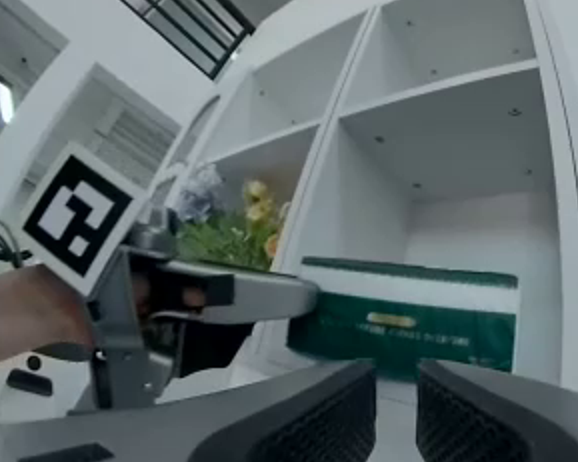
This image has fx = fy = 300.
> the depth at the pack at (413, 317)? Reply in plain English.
The distance from the camera to the pack at (413, 317) is 18.1 centimetres.
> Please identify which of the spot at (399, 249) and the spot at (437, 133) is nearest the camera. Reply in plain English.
Of the two, the spot at (399, 249) and the spot at (437, 133), the one nearest the camera is the spot at (437, 133).
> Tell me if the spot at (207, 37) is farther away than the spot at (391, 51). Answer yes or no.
Yes
